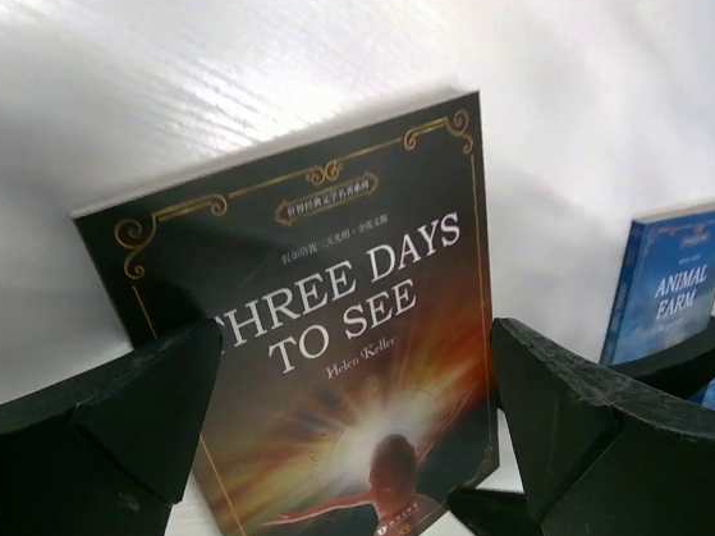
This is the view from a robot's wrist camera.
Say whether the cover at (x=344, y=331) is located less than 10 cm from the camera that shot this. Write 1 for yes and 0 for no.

0

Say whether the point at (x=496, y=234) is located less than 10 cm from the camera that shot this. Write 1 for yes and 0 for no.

0

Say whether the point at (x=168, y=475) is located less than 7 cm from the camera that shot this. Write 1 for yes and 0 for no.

0

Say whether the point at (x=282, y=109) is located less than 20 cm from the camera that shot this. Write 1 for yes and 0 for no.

1

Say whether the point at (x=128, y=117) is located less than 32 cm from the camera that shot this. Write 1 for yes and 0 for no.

1

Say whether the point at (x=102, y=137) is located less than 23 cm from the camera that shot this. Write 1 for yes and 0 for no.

1

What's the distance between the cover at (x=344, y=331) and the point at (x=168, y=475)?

8.7 cm

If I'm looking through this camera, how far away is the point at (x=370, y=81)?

17.6 cm

